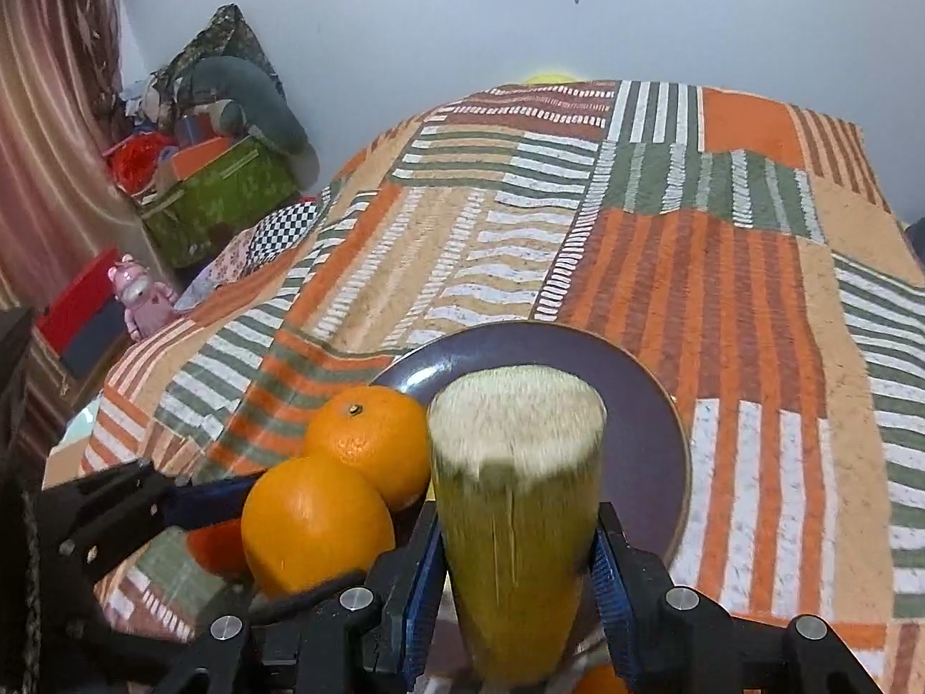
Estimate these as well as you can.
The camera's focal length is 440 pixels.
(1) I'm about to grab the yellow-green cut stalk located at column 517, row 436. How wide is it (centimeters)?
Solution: Close to 3.4 cm.
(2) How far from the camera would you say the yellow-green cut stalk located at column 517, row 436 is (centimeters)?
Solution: It's about 8.7 cm away.
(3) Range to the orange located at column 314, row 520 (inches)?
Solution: 5.6 in or so.
